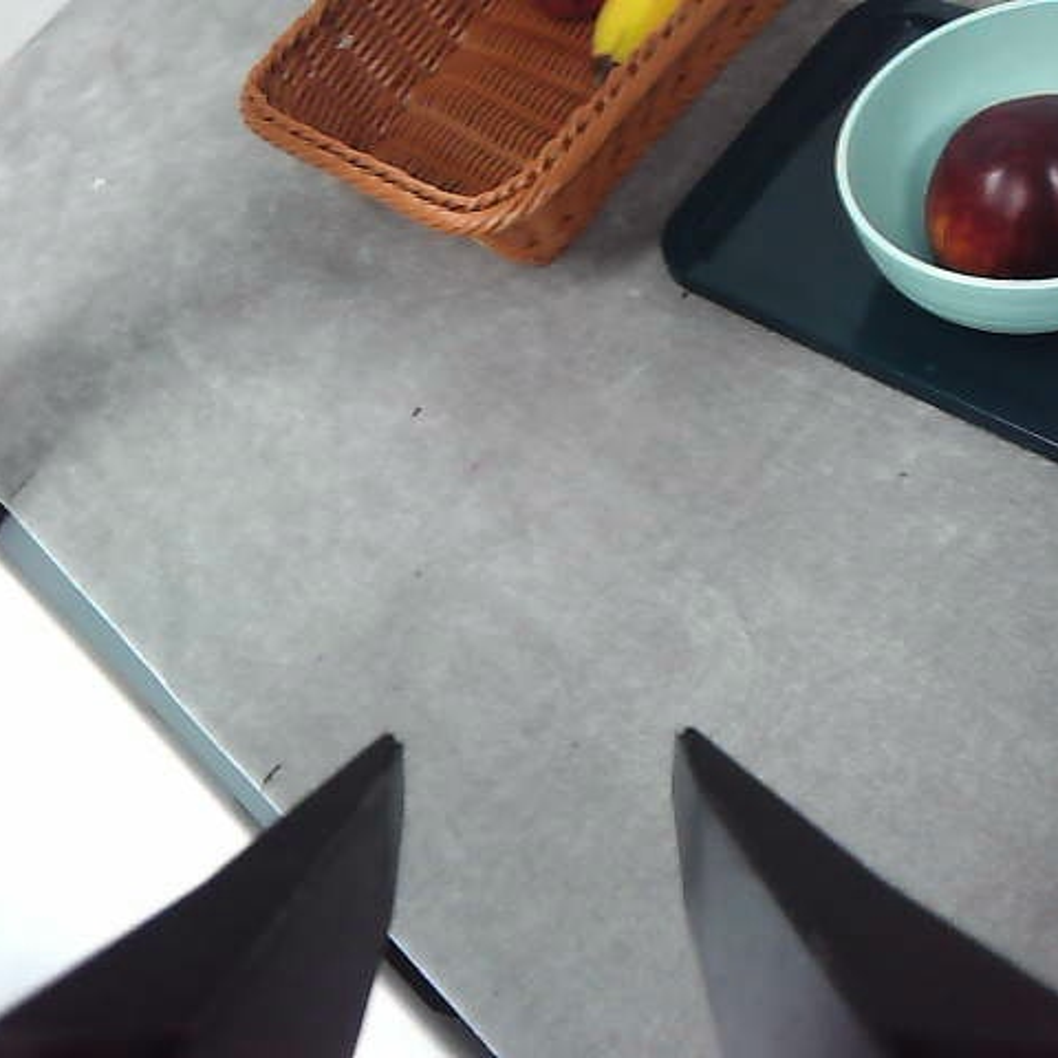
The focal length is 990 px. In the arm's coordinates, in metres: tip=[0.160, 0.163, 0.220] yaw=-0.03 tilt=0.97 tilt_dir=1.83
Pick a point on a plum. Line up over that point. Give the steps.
Plum: at (1028, 181)
Spot straight below the gripper: (796, 973)
Offset right in the picture: about 0.105 m
Offset up in the picture: about 0.208 m
Picture right, in the arm's axes = (cos(yaw), sin(yaw)) = (cos(-0.03), sin(-0.03)) = (1.000, -0.030)
Picture up, in the arm's axes = (-sin(yaw), cos(yaw)) = (0.030, 1.000)
Move = offset right * picture right + offset up * picture up = 0.105 * (1.000, -0.030) + 0.208 * (0.030, 1.000) = (0.111, 0.205) m
Target = tip + move = (0.160, 0.163) + (0.111, 0.205) = (0.271, 0.368) m
Length of the move = sqrt(0.111^2 + 0.205^2) = 0.233 m
Already lined up (within 0.02 m)? 0.233 >= 0.02, so no
